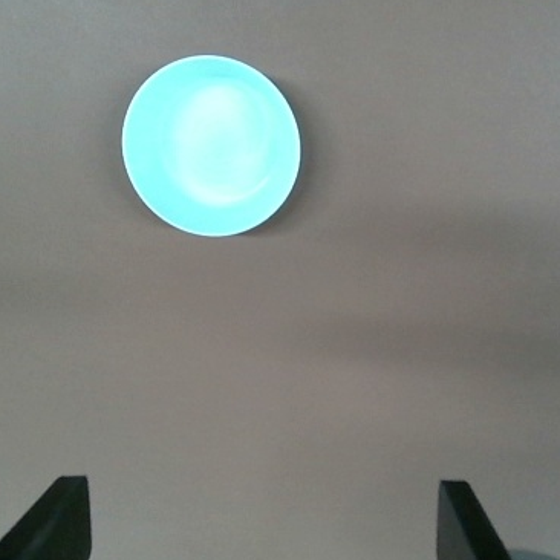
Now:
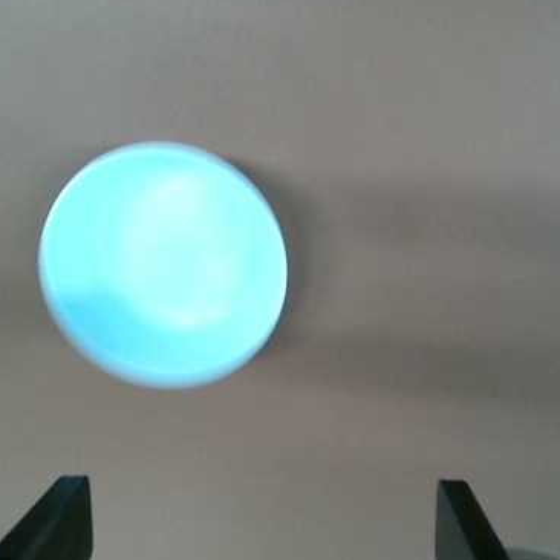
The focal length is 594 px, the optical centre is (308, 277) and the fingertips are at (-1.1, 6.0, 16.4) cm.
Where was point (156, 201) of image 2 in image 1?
[206, 103]
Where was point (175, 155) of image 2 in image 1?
[224, 66]
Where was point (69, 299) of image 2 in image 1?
[137, 171]
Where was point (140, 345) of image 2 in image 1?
[181, 208]
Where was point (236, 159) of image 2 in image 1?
[268, 74]
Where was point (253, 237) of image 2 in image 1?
[274, 136]
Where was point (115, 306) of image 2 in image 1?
[167, 181]
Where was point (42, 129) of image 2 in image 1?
[121, 48]
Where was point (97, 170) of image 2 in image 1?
[166, 73]
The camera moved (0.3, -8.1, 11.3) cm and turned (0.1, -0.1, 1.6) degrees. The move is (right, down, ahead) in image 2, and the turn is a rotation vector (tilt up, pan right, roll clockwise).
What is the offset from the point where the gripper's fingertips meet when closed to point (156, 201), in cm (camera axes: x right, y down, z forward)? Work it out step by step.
Same point in image 1: (206, 103)
Lens distortion: small
Corrected for the turn = (206, 103) rotated by (-0.1, 0.1, -1.6) degrees = (202, 107)
Parallax in y = 107 - 201 = -94 px
Pixels from centre = 107 - 277 = -170 px
Depth = (focal length * move down - pixels from centre * move ahead) / parallax = (594 * (-8.1) - (-170) * 11.3) / (-94) = (-4811.4 - (-1921)) / (-94) = -2890.4 / (-94) = 30.7 cm
Right of the camera = (x - centre x) * depth / focal length = (156 - 308) * 30.7 / 594 = -7.9 cm
Down from the camera = (y - centre y) * depth / focal length = (201 - 277) * 30.7 / 594 = -3.9 cm
From the fingertips = (right, down, depth) - fingertips = (-7.9, -3.9, 30.7) - (-1.1, 6.0, 16.4) = (-6.8, -9.9, 14.3) cm
Between the fingers? no
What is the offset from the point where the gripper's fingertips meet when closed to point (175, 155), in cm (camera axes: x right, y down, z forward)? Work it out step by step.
Same point in image 1: (224, 66)
Lens distortion: small
Corrected for the turn = (224, 66) rotated by (-0.1, 0.1, -1.6) degrees = (219, 70)
Parallax in y = 70 - 155 = -85 px
Pixels from centre = 70 - 277 = -207 px
Depth = (focal length * move down - pixels from centre * move ahead) / parallax = (594 * (-8.1) - (-207) * 11.3) / (-85) = (-4811.4 - (-2339.1)) / (-85) = -2472.3 / (-85) = 29.1 cm
Right of the camera = (x - centre x) * depth / focal length = (175 - 308) * 29.1 / 594 = -6.5 cm
Down from the camera = (y - centre y) * depth / focal length = (155 - 277) * 29.1 / 594 = -6.0 cm
From the fingertips = (right, down, depth) - fingertips = (-6.5, -6.0, 29.1) - (-1.1, 6.0, 16.4) = (-5.4, -12.0, 12.7) cm
Between the fingers? no
